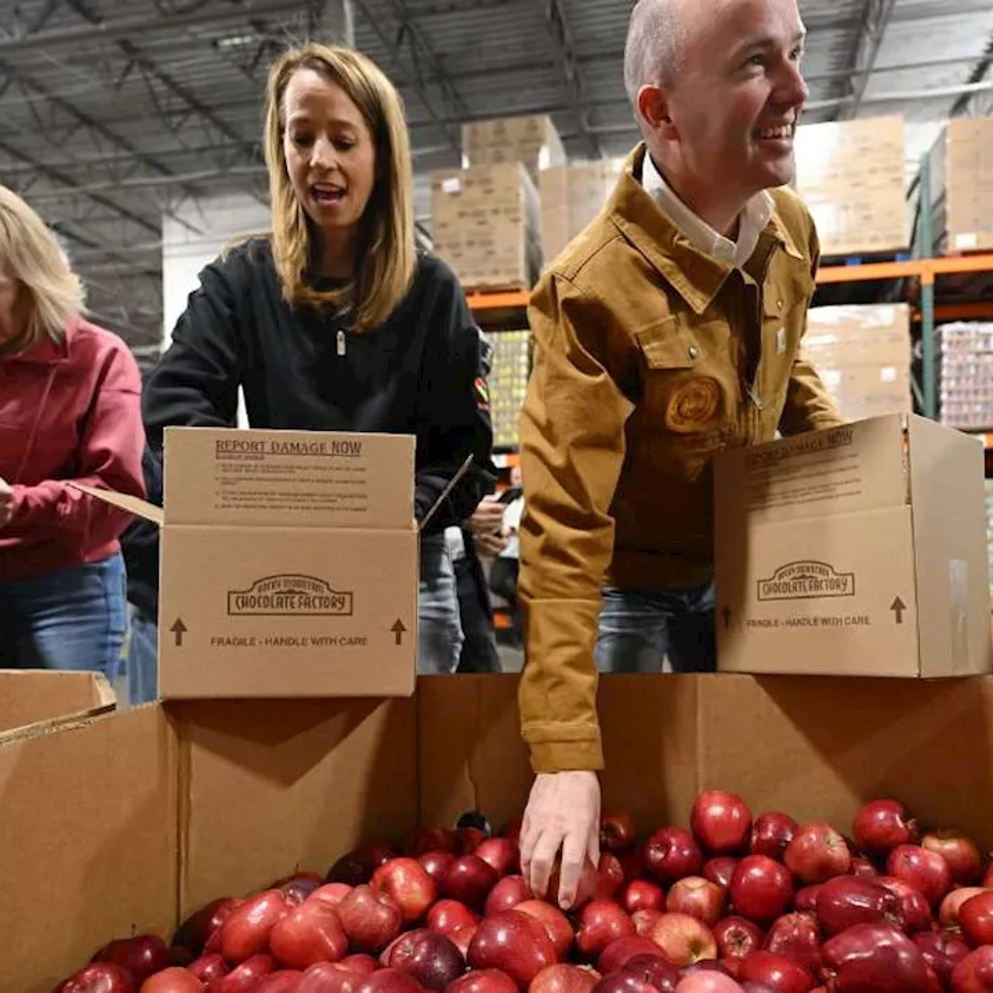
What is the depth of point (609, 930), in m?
1.331
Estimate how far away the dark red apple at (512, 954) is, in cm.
121.6
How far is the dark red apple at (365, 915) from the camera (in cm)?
133.1
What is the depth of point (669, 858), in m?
1.509
